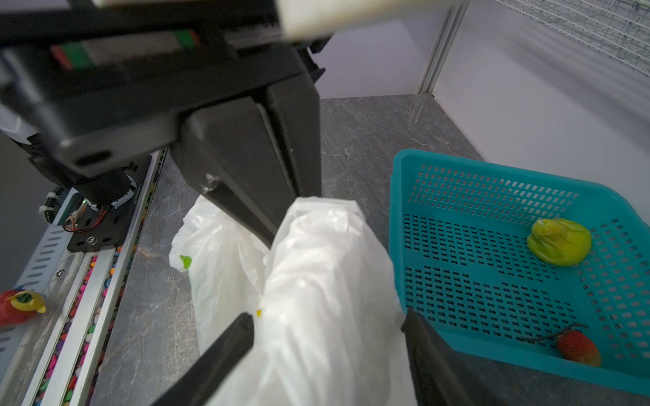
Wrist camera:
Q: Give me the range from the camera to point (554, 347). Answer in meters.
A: 0.313 meters
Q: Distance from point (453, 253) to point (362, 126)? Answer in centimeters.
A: 34.8 centimeters
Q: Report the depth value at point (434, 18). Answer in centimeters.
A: 59.8 centimeters
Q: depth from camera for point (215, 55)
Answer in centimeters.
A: 6.5 centimeters
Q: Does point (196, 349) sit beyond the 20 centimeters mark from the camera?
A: yes
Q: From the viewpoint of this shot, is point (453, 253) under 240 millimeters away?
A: no
